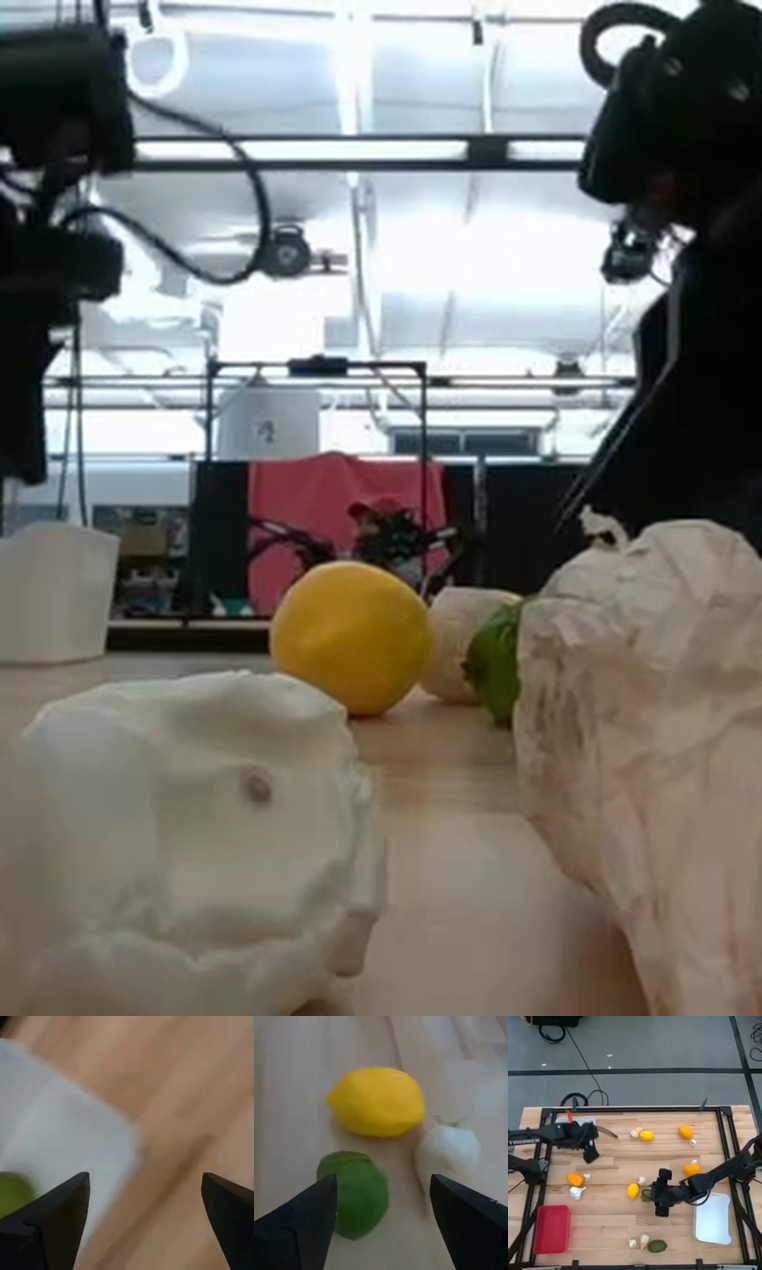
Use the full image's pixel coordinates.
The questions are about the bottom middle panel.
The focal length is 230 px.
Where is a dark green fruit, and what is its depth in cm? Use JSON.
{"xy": [356, 1193], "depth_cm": 12.8}
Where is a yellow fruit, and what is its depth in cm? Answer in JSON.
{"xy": [377, 1100], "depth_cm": 14.5}
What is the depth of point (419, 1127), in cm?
19.3
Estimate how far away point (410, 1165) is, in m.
0.18
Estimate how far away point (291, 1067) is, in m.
0.20
